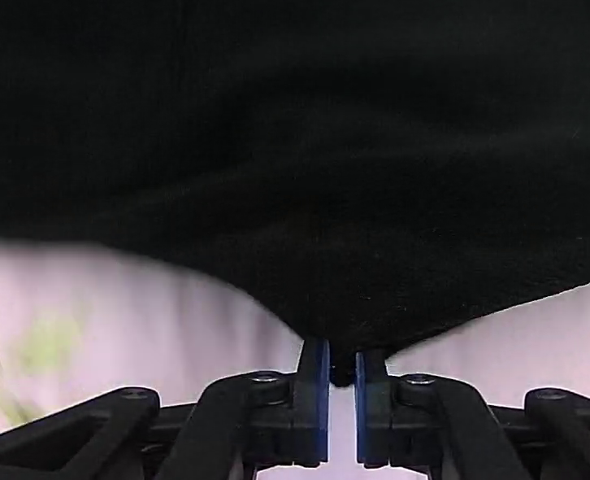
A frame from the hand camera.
- depth order the spot at 292,303 vs the spot at 162,15 - farther: The spot at 162,15.
- depth reading for the spot at 418,16: 0.257 m.
- Euclidean distance the spot at 61,109 to the spot at 418,16: 0.161 m.
- camera depth of the spot at 15,93: 0.227 m.
- the spot at 99,6 camera depth: 0.240 m.
- camera proximity the spot at 61,109 vs the spot at 533,5: The spot at 61,109.
- point-to-point distance the spot at 533,5–the spot at 162,15: 0.179 m.
